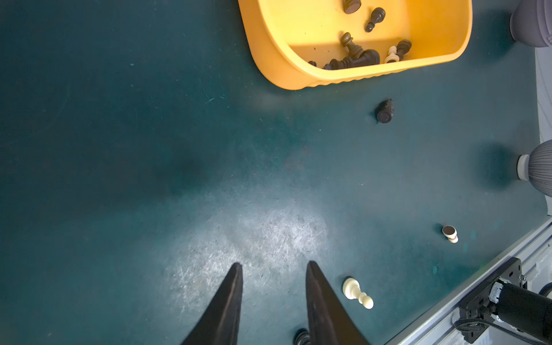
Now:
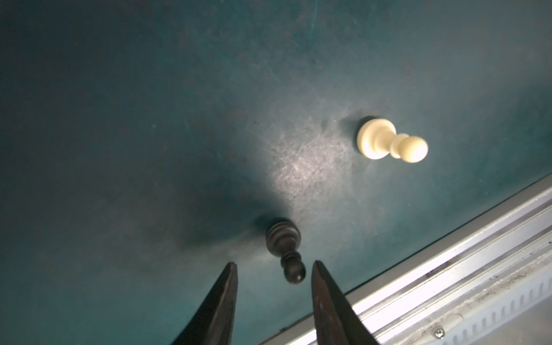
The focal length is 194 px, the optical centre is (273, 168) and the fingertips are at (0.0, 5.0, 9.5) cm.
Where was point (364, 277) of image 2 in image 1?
out of view
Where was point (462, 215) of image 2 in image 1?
[389, 333]
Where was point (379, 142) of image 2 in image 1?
[353, 292]
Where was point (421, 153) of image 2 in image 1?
[371, 305]
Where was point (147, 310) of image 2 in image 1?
out of view
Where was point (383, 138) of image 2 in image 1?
[355, 291]
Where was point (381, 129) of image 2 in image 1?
[354, 286]
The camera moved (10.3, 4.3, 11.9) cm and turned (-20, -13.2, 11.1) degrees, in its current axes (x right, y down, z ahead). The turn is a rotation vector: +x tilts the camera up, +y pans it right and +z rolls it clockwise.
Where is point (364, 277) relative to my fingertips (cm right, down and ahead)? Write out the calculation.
Match in image 1: out of view, so can't triangulate
Depth by eye: about 14.0 cm
Right of the camera: about 6.6 cm
Down from the camera: about 7.4 cm
From the fingertips = (right, down, depth) - fingertips = (6.6, 7.4, 14.0) - (0.0, 5.0, 9.5) = (6.6, 2.4, 4.5) cm
Would the fingertips close on that exact spot? no
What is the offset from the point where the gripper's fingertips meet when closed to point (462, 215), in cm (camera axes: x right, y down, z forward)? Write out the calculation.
Match in image 1: (389, 333)
Lens distortion: small, but non-square pixels can throw off triangulation
Depth by eye: about 14.0 cm
Right of the camera: about 13.7 cm
Down from the camera: about 3.2 cm
From the fingertips = (right, down, depth) - fingertips = (13.7, 3.2, 14.0) - (0.0, 5.0, 9.5) = (13.7, -1.8, 4.5) cm
Would the fingertips close on that exact spot? no
